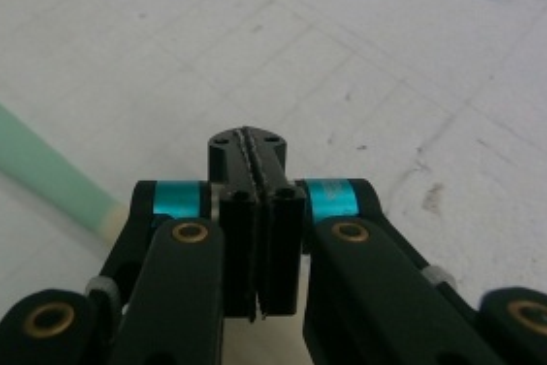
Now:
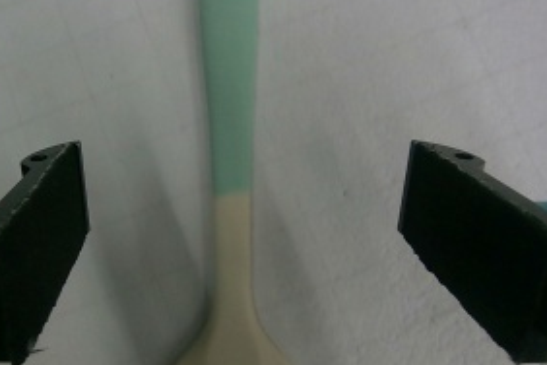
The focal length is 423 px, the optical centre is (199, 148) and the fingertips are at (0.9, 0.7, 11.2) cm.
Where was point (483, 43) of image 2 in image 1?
[210, 76]
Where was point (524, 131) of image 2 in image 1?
[274, 126]
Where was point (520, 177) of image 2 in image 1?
[289, 161]
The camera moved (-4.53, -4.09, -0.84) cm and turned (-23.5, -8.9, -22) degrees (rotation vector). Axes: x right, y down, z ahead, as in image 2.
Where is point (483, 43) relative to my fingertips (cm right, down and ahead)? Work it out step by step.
Same point in image 1: (210, 76)
Lens distortion: small
Without the rotation = (210, 76) rotated by (23.5, 8.9, 22) degrees = (353, -102)
Parallax in y = -102 - 43 = -145 px
Pixels from centre = -102 - 148 = -250 px
Depth = (focal length * move down - pixels from centre * move ahead) / parallax = (423 * (-4.09) - (-250) * (-0.84)) / (-145) = (-1730.07 - 210) / (-145) = -1940.07 / (-145) = 13.4 cm
Right of the camera = (x - centre x) * depth / focal length = (483 - 199) * 13.4 / 423 = 9.0 cm
Down from the camera = (y - centre y) * depth / focal length = (43 - 148) * 13.4 / 423 = -3.3 cm
Offset = (right, down, depth) - fingertips = (9.0, -3.3, 13.4) - (0.9, 0.7, 11.2) = (8.1, -4.0, 2.2) cm
Between the fingers? no
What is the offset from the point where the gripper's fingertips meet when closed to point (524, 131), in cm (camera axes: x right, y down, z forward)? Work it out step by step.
Same point in image 1: (274, 126)
Lens distortion: small
Without the rotation = (274, 126) rotated by (23.5, 8.9, 22) degrees = (394, -13)
Parallax in y = -13 - 131 = -144 px
Pixels from centre = -13 - 148 = -161 px
Depth = (focal length * move down - pixels from centre * move ahead) / parallax = (423 * (-4.09) - (-161) * (-0.84)) / (-144) = (-1730.07 - 135.24) / (-144) = -1865.31 / (-144) = 13.0 cm
Right of the camera = (x - centre x) * depth / focal length = (524 - 199) * 13.0 / 423 = 10.0 cm
Down from the camera = (y - centre y) * depth / focal length = (131 - 148) * 13.0 / 423 = -0.5 cm
Offset = (right, down, depth) - fingertips = (10.0, -0.5, 13.0) - (0.9, 0.7, 11.2) = (9.1, -1.2, 1.8) cm
Between the fingers? no
